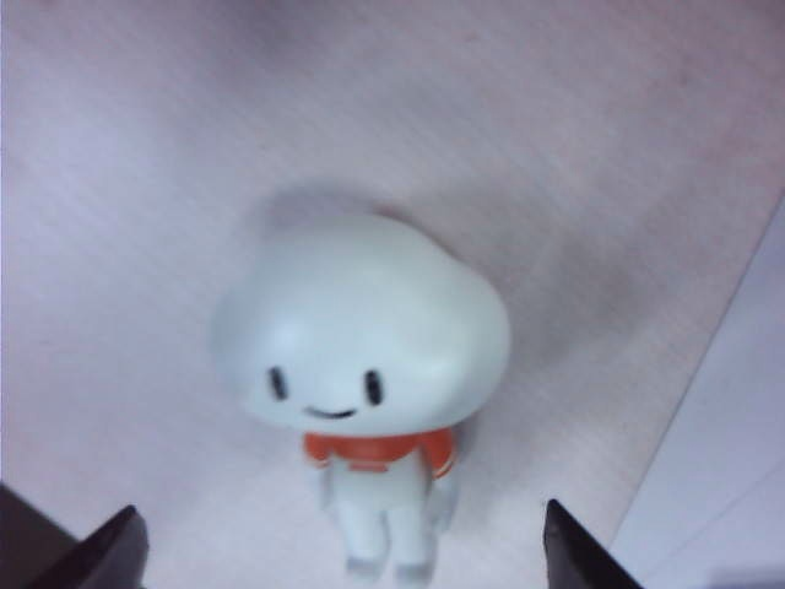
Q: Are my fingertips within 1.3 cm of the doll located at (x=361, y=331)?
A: no
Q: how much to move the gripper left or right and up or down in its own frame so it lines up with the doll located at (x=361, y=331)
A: 0.2 cm to the right, then 2.8 cm up
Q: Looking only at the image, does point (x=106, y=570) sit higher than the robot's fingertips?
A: no
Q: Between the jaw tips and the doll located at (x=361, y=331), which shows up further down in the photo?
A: the jaw tips
